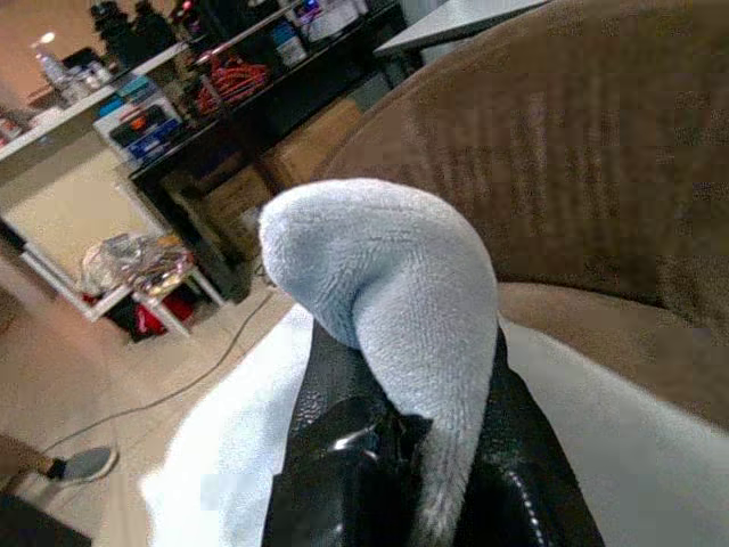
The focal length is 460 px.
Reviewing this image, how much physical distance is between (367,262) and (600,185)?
2.039ft

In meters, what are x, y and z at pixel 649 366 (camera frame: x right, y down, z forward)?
(0.346, 0.119, 0.558)

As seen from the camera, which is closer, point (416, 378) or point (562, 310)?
point (416, 378)

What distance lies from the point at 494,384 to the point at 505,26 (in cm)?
76.0

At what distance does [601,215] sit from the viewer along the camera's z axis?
0.61 metres

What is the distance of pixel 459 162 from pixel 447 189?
1.98 inches

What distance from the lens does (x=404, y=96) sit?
0.79 m

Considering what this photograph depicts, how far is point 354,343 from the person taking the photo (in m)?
0.07

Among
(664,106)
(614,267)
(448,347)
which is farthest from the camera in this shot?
(614,267)

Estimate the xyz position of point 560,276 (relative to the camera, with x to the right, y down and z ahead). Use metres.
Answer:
(0.304, 0.013, 0.714)

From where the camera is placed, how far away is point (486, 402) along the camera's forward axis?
0.205 feet

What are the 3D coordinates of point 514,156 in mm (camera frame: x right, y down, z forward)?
(219, -162, 674)

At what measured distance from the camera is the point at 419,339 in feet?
0.20

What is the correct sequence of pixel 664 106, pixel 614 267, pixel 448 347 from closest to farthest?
pixel 448 347 < pixel 664 106 < pixel 614 267

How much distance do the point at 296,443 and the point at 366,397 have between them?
0.036 feet

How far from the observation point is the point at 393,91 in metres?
0.82

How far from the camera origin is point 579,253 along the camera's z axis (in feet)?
2.18

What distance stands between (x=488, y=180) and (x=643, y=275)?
0.827 feet

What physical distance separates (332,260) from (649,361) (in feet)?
2.04

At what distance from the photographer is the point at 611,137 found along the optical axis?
566 millimetres

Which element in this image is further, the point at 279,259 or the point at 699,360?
the point at 699,360

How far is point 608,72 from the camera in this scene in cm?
55.7

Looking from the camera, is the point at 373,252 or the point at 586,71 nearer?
the point at 373,252
